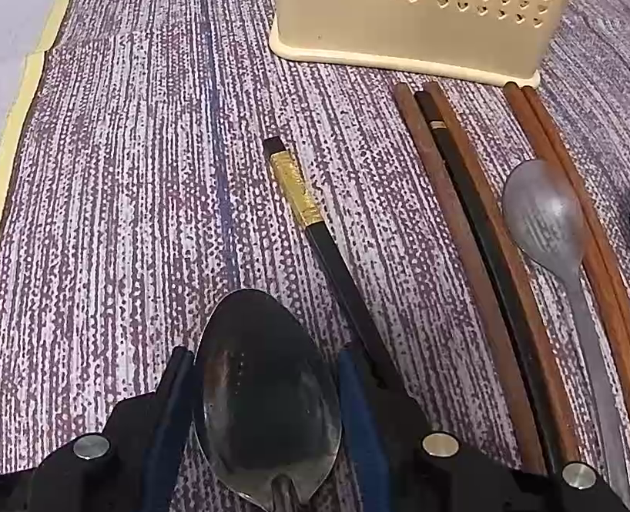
Prompt: depth from camera for the grey spoon at pixel [544, 215]
(in mm)
Response: That's 145 mm.

Prompt: depth from camera for pixel [297, 134]
(in mm)
Response: That's 175 mm.

Prompt: depth from camera for pixel [568, 73]
(in mm)
Response: That's 214 mm.

Prompt: depth from camera for the large steel spoon at pixel [266, 399]
(in mm)
Response: That's 108 mm.

Prompt: depth from camera for pixel [526, 359]
(in mm)
Response: That's 130 mm.

